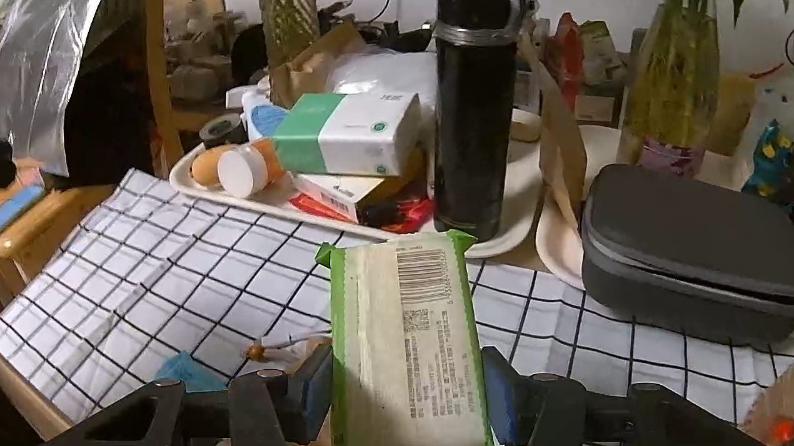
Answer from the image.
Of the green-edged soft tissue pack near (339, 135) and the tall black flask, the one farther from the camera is the green-edged soft tissue pack.
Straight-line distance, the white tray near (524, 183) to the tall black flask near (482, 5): 233mm.
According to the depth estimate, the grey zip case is 295mm from the camera.
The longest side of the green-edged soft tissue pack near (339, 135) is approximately 145mm.
